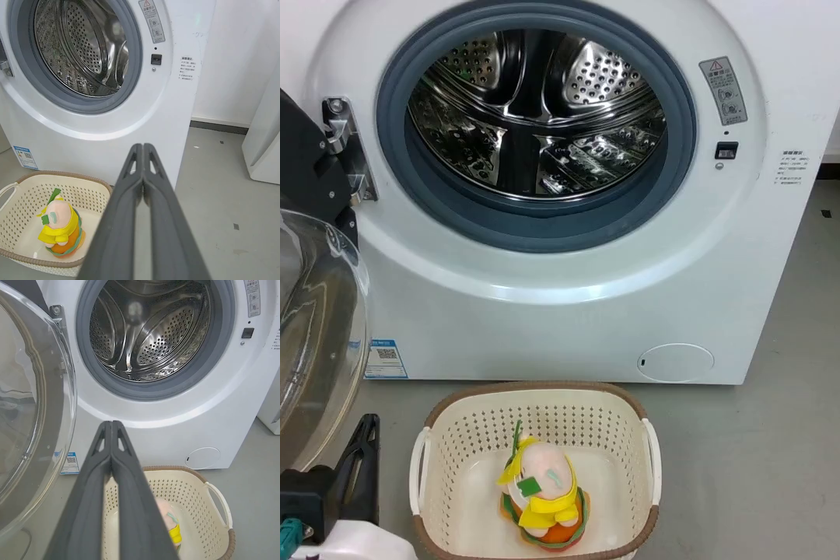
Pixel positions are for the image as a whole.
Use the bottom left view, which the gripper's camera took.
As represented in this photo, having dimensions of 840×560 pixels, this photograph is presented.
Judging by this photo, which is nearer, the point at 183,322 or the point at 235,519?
the point at 235,519

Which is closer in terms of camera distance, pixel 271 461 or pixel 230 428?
pixel 230 428

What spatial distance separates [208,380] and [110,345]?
1.452ft

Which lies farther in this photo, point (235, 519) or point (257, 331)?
point (235, 519)

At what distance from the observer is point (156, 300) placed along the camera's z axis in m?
0.700

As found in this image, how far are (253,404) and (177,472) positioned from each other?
0.274m

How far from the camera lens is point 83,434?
53.4cm

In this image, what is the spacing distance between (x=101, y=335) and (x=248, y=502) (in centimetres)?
77.5

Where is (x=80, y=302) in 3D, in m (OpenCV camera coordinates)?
(-0.118, -0.233, 0.358)

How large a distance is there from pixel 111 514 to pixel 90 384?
361mm

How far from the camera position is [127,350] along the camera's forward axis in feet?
2.616

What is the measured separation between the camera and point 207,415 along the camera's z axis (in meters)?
0.544

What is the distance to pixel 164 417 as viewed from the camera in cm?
55.0

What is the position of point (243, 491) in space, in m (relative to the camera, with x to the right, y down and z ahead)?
(0.342, 0.238, 0.675)

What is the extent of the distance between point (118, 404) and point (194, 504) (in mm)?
345

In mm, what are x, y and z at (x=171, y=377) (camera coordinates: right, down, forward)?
(81, -115, 525)

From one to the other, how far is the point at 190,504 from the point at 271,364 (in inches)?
16.27

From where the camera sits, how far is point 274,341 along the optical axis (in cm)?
43.3

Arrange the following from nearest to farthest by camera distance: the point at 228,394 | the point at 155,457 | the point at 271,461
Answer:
the point at 228,394, the point at 155,457, the point at 271,461

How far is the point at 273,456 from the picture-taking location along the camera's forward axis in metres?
0.809

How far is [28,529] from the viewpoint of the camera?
520 mm

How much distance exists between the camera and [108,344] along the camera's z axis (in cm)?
75.7

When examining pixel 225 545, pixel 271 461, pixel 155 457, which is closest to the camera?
pixel 225 545
